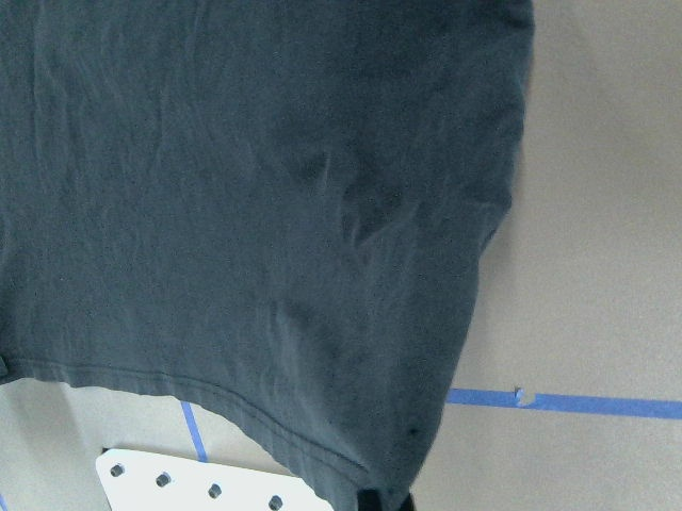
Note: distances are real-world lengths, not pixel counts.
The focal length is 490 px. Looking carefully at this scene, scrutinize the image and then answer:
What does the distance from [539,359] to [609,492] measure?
0.276 feet

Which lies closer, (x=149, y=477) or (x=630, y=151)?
(x=630, y=151)

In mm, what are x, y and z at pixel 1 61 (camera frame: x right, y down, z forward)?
(-263, -149, 378)

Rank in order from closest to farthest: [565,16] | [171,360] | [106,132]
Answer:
[565,16], [106,132], [171,360]

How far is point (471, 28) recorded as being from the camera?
226 mm

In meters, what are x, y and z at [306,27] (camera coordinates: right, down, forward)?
(-0.019, -0.120, 0.260)

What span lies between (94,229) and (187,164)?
0.113 meters

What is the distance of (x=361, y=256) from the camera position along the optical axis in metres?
0.279

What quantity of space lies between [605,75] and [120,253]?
1.086 feet

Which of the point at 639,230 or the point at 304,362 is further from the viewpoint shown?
the point at 304,362

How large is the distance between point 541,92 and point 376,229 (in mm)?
105

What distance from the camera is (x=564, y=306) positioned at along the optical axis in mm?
248

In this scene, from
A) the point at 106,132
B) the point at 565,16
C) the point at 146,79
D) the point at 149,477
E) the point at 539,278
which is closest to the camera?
the point at 565,16

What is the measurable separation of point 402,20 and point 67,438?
50.1cm

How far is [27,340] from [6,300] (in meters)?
0.041

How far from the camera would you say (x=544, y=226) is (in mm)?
241

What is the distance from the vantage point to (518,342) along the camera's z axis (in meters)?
0.264

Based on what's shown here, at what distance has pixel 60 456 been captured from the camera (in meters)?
0.515

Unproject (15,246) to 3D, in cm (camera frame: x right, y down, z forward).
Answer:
(-28.7, -0.7, 43.2)

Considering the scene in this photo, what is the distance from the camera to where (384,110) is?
25.9 cm

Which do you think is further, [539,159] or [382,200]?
[382,200]

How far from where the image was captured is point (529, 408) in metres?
0.273

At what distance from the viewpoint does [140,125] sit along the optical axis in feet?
1.090
